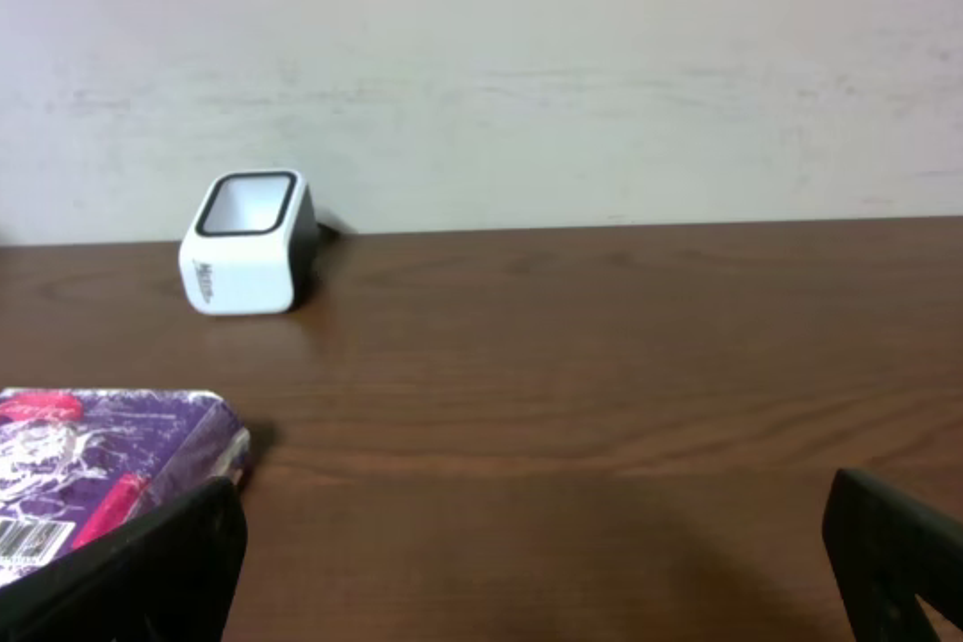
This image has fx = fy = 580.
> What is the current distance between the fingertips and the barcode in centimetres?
It's 24.0 centimetres.
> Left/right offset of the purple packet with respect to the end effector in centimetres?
Around 20.0 centimetres to the left.
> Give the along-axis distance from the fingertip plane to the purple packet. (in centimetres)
About 13.4 centimetres.
